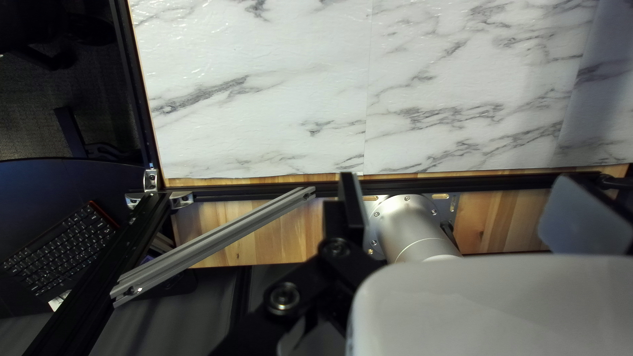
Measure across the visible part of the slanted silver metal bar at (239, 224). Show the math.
Physical span: about 29.1 cm
Edge pixels: (110, 295), (309, 187)
Span in pixels = sqrt((309 - 110)^2 + (295 - 187)^2) = 226 px
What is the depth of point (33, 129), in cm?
133.5
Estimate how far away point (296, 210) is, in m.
0.572
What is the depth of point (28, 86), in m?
1.265
